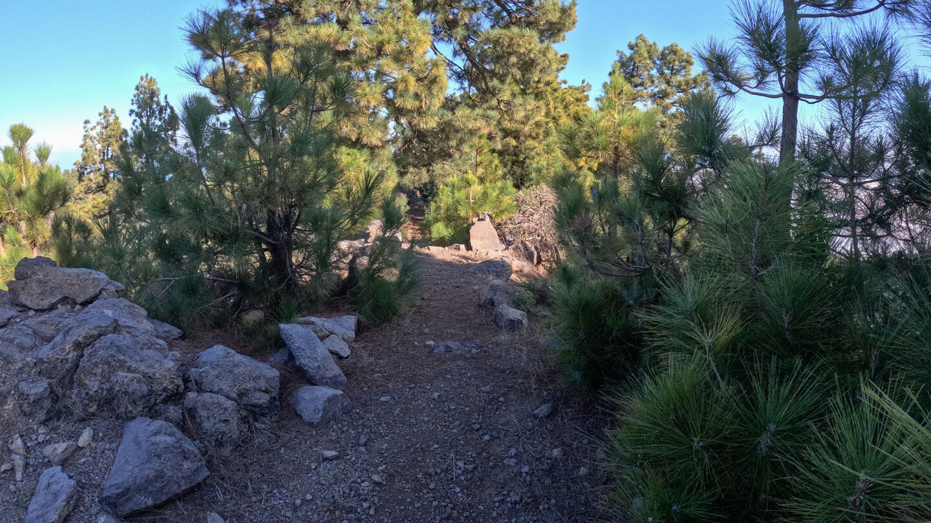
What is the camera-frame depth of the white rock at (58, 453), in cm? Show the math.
Opposite edges: (52, 463), (75, 443)
Physical span parallel to the image plane ~ 15.4 cm
Apparent span = sqrt((75 - 52)**2 + (463 - 443)**2) = 30 px
Focal length ~ 580 px
Distance = focal length * physical span / apparent span = 580 * 15.4 / 30 = 297.7 cm
